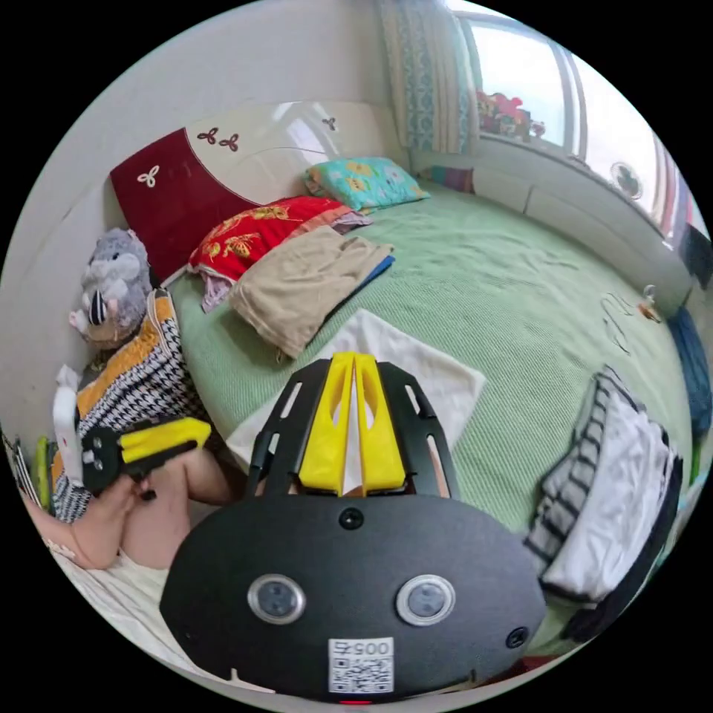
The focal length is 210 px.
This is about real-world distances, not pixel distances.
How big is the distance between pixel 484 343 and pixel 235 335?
480mm

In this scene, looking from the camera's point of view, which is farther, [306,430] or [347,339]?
[347,339]

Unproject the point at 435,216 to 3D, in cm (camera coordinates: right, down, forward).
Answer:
(30.1, -56.4, 66.9)

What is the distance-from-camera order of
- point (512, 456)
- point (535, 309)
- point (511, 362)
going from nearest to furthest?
point (512, 456), point (511, 362), point (535, 309)

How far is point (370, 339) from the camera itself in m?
0.31

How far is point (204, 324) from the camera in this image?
16.42 inches

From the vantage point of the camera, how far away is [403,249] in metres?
0.52

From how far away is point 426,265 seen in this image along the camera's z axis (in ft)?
1.48

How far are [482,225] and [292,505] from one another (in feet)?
3.08

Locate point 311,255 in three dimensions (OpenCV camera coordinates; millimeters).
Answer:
(-105, -231, 419)

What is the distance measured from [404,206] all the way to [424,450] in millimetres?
1011

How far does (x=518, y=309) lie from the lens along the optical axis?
0.35 m

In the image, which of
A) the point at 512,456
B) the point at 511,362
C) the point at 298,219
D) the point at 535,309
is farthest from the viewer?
the point at 298,219

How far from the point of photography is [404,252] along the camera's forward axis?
1.660 feet

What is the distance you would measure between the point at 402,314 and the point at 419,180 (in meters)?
1.37

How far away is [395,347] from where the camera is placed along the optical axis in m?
0.31

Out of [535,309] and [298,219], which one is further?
[298,219]

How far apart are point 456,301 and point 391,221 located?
48.9cm

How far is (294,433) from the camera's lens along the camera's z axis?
0.07m

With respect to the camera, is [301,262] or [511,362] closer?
[511,362]

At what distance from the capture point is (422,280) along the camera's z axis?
16.37 inches

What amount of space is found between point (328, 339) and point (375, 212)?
69.0 cm

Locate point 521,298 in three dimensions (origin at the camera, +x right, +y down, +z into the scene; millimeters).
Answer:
(363, -137, 367)
